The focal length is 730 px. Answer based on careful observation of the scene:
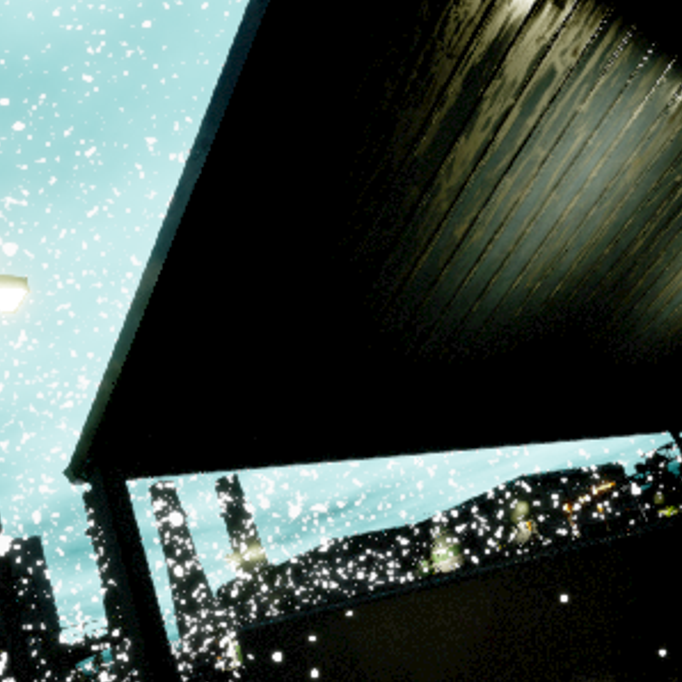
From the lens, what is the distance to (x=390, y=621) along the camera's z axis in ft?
47.6

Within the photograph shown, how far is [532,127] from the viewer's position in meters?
7.63

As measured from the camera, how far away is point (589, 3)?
23.1 ft

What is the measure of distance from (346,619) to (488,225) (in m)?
10.2

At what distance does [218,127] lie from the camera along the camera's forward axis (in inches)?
216

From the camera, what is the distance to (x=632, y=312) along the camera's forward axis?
11.9 metres

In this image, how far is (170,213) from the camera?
5.82 metres

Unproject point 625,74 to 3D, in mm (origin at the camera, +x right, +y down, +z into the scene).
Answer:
(2684, -2515, 7996)

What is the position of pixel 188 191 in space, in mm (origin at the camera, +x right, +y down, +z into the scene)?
(-1196, -1123, 5702)

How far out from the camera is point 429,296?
8407 mm

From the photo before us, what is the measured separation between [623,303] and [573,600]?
4781mm

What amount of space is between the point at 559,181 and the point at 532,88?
4.89 ft

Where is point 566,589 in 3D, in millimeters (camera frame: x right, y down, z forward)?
(3629, 4119, 12168)

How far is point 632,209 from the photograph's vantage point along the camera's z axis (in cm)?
983

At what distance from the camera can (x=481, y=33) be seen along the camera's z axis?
21.3 ft
